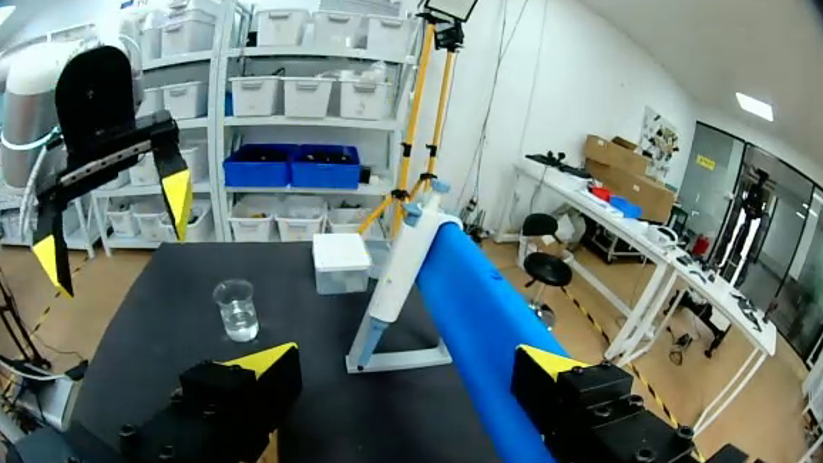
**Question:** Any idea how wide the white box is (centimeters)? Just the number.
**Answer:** 10.6

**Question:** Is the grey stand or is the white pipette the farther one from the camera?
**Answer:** grey stand

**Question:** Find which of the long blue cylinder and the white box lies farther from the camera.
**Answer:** white box

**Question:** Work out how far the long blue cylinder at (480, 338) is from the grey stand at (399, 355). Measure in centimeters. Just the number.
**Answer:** 28.1

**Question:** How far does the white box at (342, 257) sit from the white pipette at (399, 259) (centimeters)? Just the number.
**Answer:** 31.9

